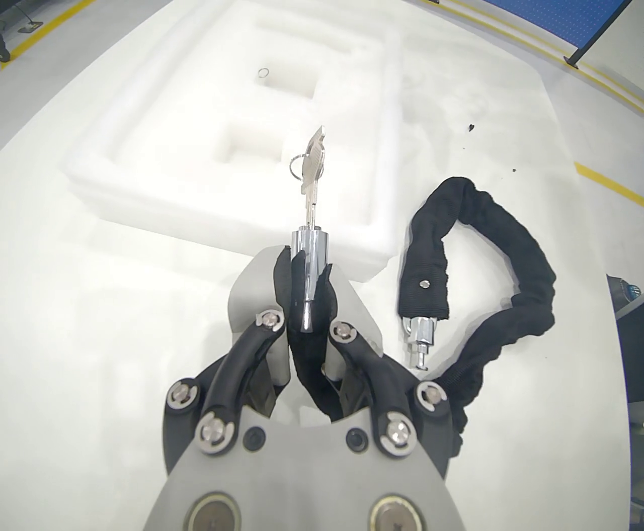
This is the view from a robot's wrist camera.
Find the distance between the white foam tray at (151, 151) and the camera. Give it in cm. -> 15.2
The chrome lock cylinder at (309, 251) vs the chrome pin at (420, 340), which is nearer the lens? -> chrome lock cylinder
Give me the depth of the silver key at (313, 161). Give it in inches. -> 5.1
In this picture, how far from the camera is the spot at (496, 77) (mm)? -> 357
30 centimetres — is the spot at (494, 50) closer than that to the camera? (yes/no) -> no
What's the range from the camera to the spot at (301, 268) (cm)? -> 11.6
